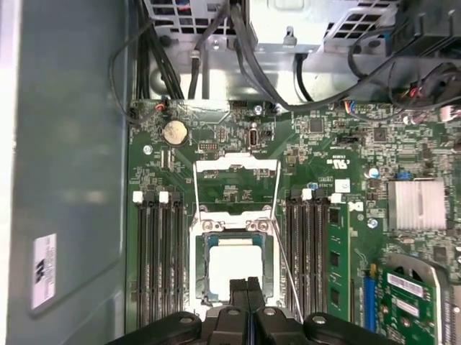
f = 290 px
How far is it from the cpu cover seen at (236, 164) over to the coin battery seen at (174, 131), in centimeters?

5.9 cm

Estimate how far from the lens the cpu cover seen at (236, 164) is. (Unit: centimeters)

24.6 cm

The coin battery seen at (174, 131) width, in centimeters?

2.2 cm

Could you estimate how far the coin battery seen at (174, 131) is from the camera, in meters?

0.240 m

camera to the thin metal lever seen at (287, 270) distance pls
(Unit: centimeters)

23.9 cm

